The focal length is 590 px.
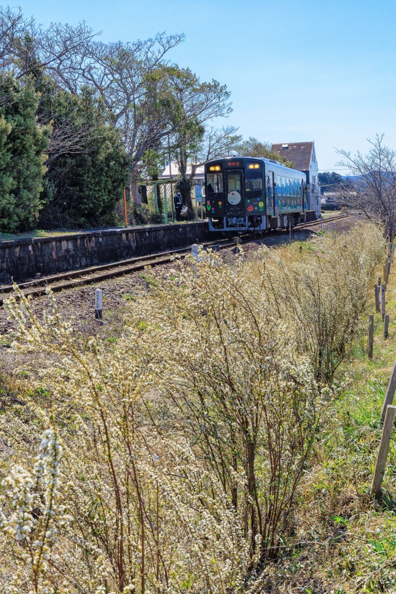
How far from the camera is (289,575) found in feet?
10.7

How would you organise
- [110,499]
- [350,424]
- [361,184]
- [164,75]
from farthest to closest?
[164,75] → [361,184] → [350,424] → [110,499]

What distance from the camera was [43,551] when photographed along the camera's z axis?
173 centimetres

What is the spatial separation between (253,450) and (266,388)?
0.39 meters

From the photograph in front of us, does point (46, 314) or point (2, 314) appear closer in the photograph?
point (46, 314)

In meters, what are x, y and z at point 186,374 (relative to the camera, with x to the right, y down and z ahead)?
(-0.07, 0.47, 3.58)

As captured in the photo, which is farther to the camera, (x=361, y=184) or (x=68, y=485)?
(x=361, y=184)

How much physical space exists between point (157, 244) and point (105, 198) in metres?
4.74

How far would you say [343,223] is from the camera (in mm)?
29312

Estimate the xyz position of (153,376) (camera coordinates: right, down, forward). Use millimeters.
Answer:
(-210, 376, 2787)

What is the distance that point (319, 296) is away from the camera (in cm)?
651

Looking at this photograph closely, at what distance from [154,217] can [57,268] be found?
13025mm

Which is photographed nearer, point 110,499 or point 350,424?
point 110,499

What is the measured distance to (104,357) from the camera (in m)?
2.84

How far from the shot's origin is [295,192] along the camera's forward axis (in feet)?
91.8

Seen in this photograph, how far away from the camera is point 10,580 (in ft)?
8.11

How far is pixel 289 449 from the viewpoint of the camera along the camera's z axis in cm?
366

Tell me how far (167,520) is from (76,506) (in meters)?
0.52

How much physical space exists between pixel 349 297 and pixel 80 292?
527 cm

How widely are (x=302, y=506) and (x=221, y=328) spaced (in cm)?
142

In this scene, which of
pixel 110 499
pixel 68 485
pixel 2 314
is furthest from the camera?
pixel 2 314

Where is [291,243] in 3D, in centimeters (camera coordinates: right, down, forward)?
(304, -175, 1911)

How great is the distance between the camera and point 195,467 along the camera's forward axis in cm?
294
